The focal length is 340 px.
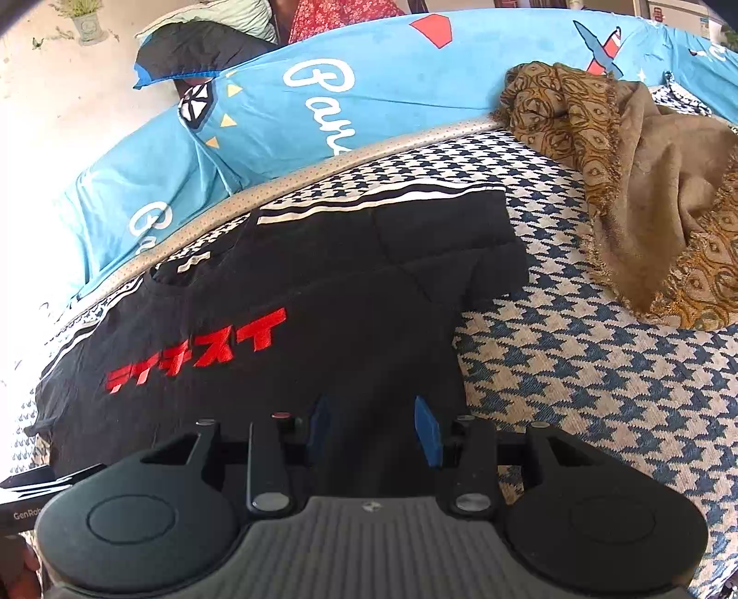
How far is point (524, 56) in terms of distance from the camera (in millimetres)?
347

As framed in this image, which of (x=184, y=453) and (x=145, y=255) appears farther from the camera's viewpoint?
(x=145, y=255)

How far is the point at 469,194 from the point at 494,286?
102 millimetres

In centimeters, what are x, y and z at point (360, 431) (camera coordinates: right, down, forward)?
(-0.5, 6.2, 18.5)

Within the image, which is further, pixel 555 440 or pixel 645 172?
pixel 645 172

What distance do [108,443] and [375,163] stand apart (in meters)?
0.406

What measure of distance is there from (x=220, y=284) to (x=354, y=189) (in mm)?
167

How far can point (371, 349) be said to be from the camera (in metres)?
0.216

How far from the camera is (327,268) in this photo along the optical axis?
0.272 meters

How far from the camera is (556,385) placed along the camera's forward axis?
171 mm

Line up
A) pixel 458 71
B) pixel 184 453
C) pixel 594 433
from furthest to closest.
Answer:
pixel 458 71, pixel 594 433, pixel 184 453

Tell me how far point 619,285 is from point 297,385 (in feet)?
0.735

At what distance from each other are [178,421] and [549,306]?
0.913 feet

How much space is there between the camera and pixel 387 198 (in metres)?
0.307

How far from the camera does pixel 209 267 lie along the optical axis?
327mm

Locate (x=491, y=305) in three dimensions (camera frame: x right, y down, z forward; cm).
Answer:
(8.1, -1.0, 22.0)

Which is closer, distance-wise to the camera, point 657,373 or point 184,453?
point 184,453

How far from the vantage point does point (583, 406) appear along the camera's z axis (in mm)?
158

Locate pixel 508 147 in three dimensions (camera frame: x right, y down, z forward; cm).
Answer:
(15.3, -19.3, 32.7)

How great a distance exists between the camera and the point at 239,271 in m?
0.303

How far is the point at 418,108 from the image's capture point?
0.379 m

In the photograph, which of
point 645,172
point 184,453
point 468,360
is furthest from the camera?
point 645,172

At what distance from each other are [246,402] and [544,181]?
1.043 feet
